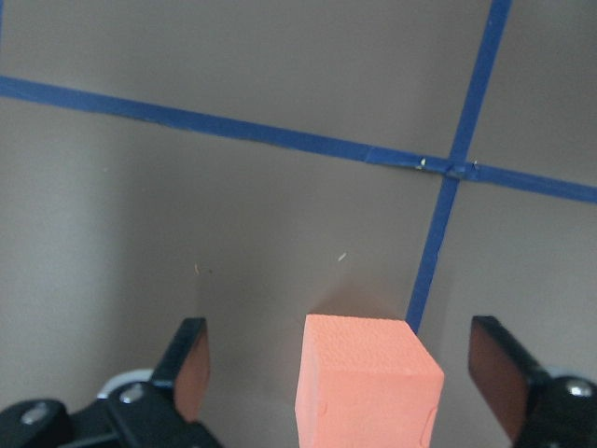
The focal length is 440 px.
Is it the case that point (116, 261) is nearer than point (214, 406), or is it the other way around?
point (116, 261)

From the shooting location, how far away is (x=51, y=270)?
0.233 meters

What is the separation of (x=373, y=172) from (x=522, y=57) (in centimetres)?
10.0

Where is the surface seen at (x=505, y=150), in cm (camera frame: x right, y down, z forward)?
(11.1, -4.0, 24.3)

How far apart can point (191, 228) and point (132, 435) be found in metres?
0.160

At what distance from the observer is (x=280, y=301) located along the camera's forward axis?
25.0 centimetres

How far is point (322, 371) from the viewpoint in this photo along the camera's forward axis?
0.198m

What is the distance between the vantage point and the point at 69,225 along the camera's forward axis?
230mm

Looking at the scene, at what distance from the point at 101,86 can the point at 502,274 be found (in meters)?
0.244

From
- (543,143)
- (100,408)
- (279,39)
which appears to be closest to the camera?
(100,408)

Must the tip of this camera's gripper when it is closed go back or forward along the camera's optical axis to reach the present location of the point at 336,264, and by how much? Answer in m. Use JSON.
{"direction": "forward", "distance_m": 0.089}

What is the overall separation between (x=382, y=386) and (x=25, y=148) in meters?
0.211

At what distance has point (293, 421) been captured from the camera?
0.266 meters

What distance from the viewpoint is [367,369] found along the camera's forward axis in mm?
201

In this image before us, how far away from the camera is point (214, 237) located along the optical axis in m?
0.238

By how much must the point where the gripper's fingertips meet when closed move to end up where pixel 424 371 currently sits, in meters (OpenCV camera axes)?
(0.044, 0.031, 0.045)

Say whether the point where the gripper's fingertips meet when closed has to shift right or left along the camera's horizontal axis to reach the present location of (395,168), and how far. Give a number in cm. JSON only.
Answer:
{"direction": "right", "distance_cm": 3.8}

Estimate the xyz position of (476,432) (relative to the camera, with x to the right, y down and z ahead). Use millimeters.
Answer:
(110, 135, 281)

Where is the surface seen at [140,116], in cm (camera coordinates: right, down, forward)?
(-8.4, -5.4, 22.2)

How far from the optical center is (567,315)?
26.9 centimetres

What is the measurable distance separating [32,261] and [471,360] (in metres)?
0.220

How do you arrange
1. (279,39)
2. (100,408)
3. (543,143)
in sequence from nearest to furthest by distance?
1. (100,408)
2. (279,39)
3. (543,143)

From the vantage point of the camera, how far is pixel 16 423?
0.294 ft

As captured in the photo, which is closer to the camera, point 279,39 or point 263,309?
point 279,39

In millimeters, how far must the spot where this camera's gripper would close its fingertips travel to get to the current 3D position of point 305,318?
97

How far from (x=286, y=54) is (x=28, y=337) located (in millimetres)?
208

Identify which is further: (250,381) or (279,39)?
(250,381)
